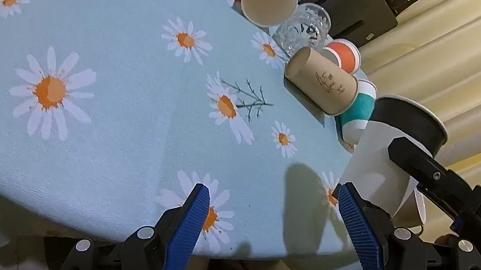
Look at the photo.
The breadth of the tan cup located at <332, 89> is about 5.6 centimeters.
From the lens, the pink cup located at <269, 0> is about 28.0 centimeters away.
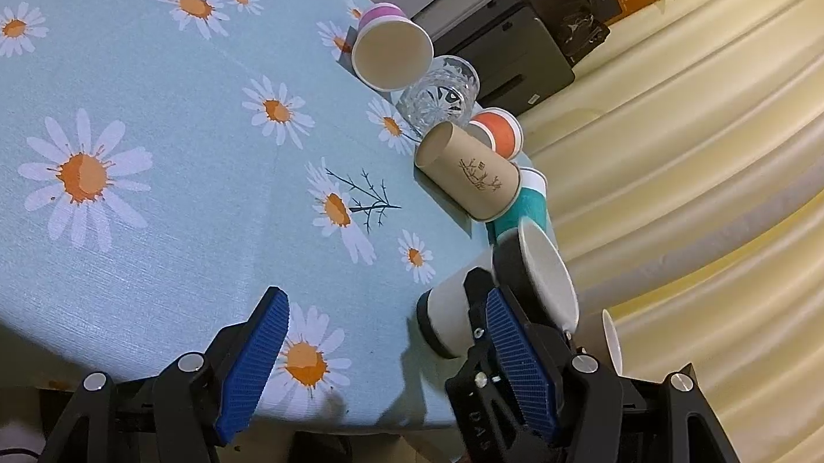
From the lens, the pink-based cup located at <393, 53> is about 31.2 centimeters away.
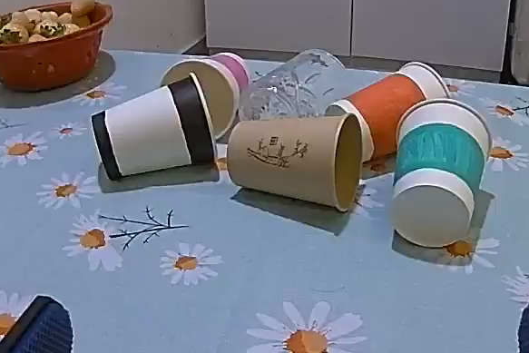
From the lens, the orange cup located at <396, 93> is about 45.5 centimeters away.
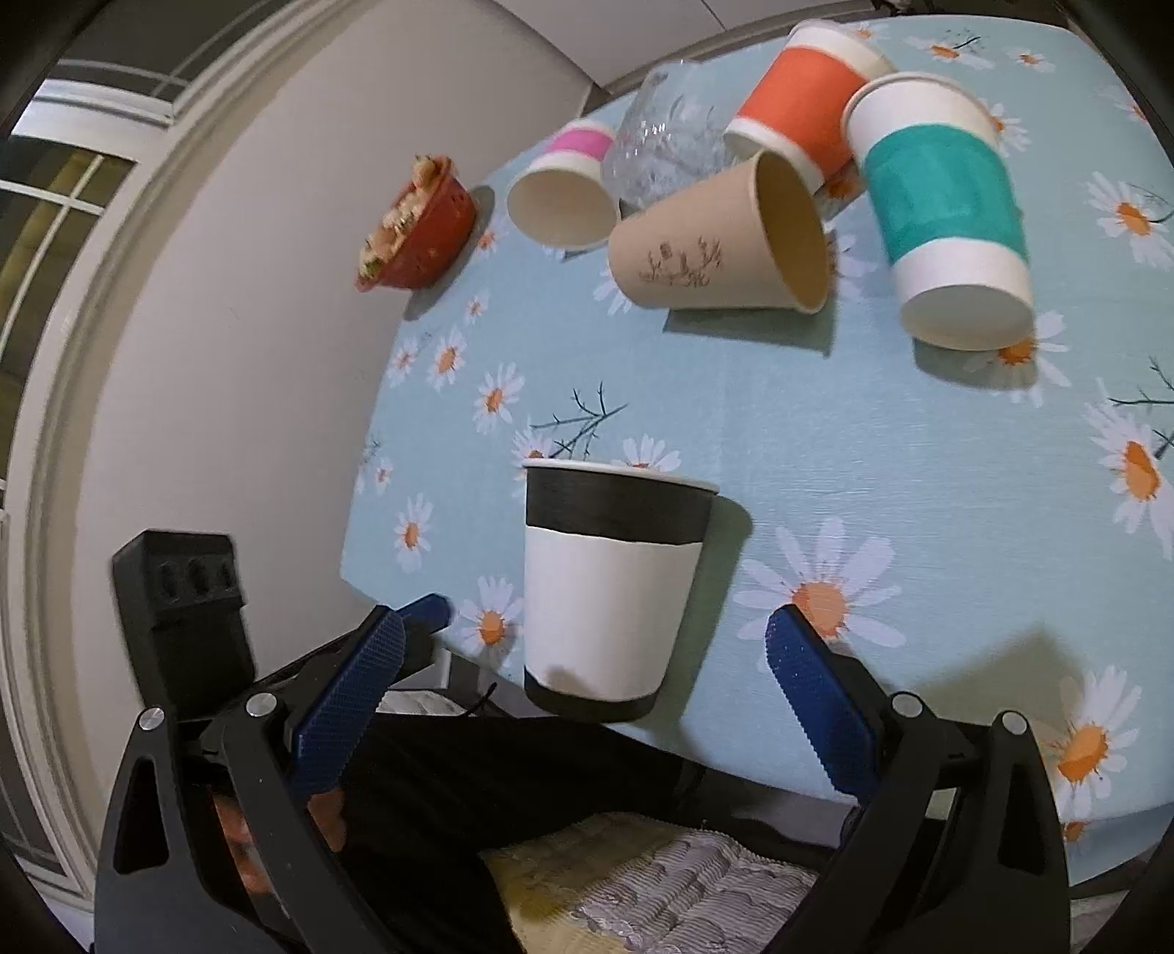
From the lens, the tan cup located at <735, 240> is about 13.7 centimeters away.
